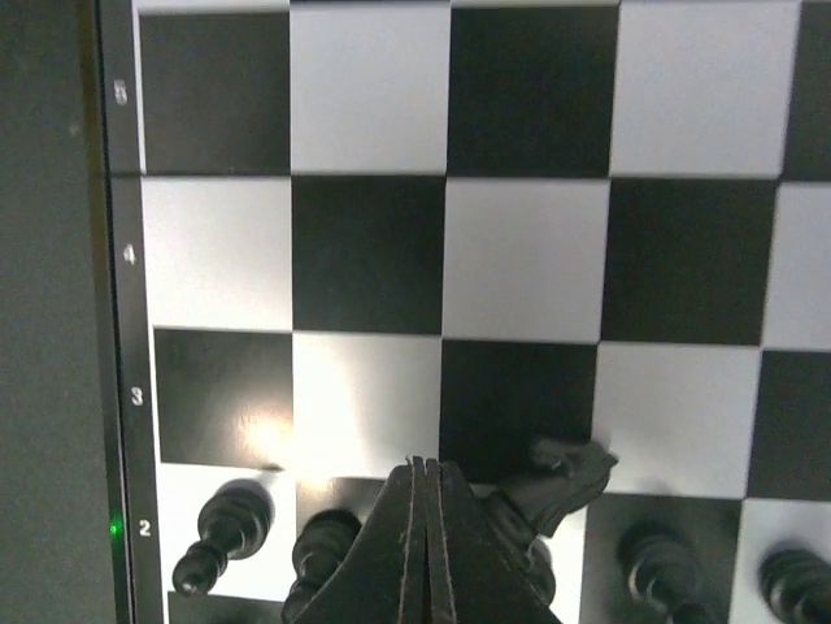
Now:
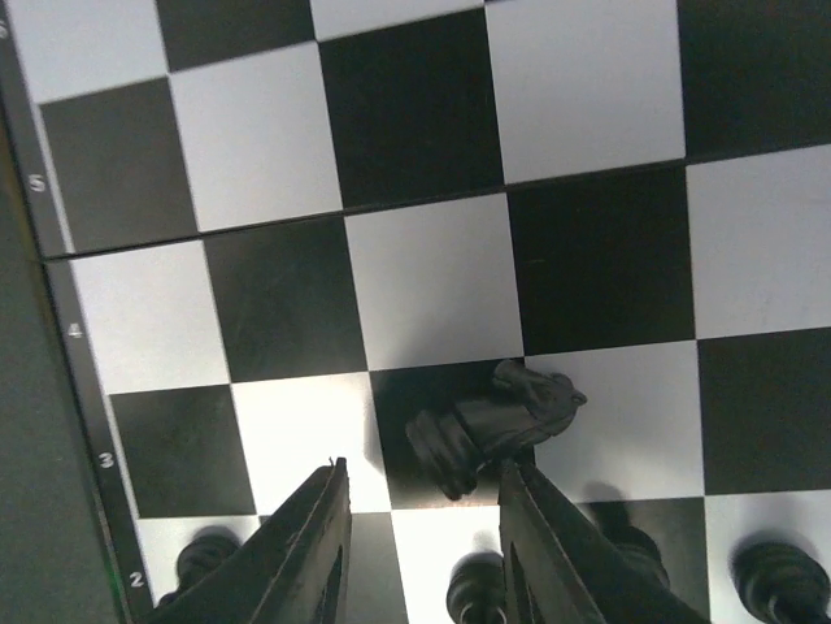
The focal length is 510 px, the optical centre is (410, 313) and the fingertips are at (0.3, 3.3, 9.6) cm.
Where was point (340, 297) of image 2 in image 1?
[427, 259]
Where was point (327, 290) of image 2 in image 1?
[415, 251]
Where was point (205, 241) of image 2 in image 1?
[295, 181]
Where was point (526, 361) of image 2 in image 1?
[599, 349]
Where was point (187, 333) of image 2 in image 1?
[255, 273]
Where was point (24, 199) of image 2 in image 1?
[102, 107]
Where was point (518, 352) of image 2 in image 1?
[594, 338]
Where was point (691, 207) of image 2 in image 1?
[777, 223]
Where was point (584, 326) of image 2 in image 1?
[660, 321]
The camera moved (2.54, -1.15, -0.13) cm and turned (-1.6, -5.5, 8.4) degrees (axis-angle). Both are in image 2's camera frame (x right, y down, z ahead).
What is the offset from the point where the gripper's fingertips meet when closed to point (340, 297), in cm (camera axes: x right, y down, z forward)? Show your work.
In image 1: (427, 259)
Lens distortion: small
Corrected for the turn = (427, 259) rotated by (1.6, 5.5, -8.4) degrees = (467, 239)
Parallax in x = 467 − 340 = 127 px
Pixels from centre = 467 − 410 = 57 px
Depth = (focal length × move right − pixels from centre × move ahead) / parallax = (510 × 2.54 − 57 × (-0.13)) / 127 = (1295.4 − (-7.41)) / 127 = 1302.81 / 127 = 10.3 cm
Right of the camera = (x − centre x) × depth / focal length = (340 − 410) × 10.3 / 510 = -1.4 cm
Down from the camera = (y − centre y) × depth / focal length = (297 − 313) × 10.3 / 510 = -0.3 cm
Offset = (right, down, depth) − fingertips = (-1.4, -0.3, 10.3) − (0.3, 3.3, 9.6) = (-1.7, -3.6, 0.7) cm
Between the fingers? no
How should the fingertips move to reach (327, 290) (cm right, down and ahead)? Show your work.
In image 1: (415, 251)
Lens distortion: small
Corrected for the turn = (415, 251) rotated by (1.6, 5.5, -8.4) degrees = (454, 233)
Parallax in x = 454 − 327 = 127 px
Pixels from centre = 454 − 410 = 44 px
Depth = (focal length × move right − pixels from centre × move ahead) / parallax = (510 × 2.54 − 44 × (-0.13)) / 127 = (1295.4 − (-5.72)) / 127 = 1301.12 / 127 = 10.2 cm
Right of the camera = (x − centre x) × depth / focal length = (327 − 410) × 10.2 / 510 = -1.7 cm
Down from the camera = (y − centre y) × depth / focal length = (290 − 313) × 10.2 / 510 = -0.5 cm
Offset = (right, down, depth) − fingertips = (-1.7, -0.5, 10.2) − (0.3, 3.3, 9.6) = (-2.0, -3.8, 0.6) cm
Between the fingers? no
